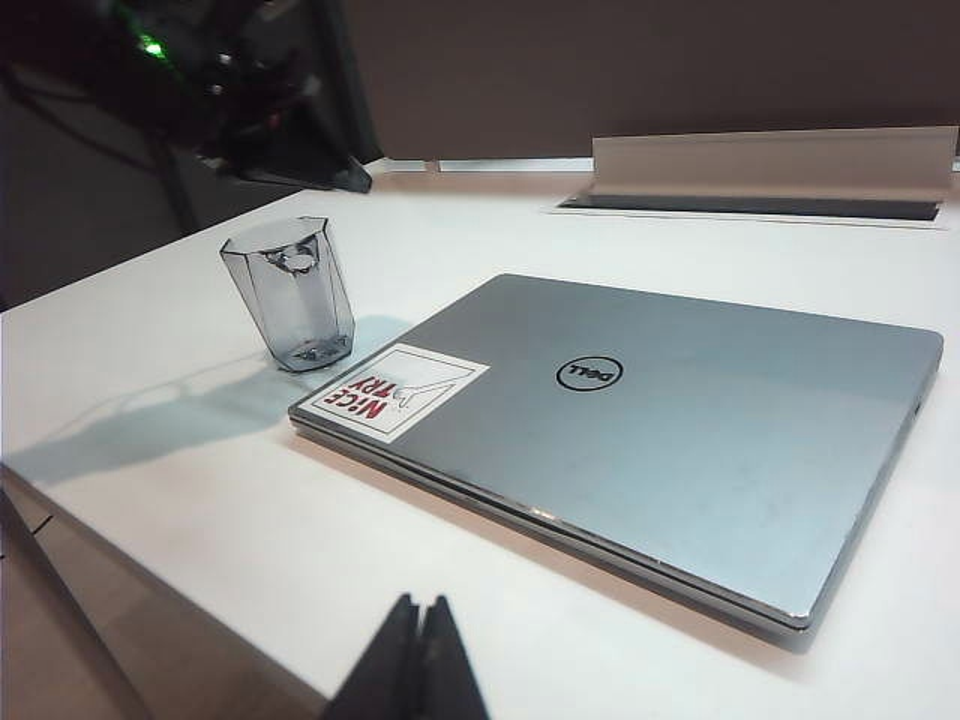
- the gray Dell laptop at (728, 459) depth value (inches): 12.6
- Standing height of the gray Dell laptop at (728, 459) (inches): 0.8
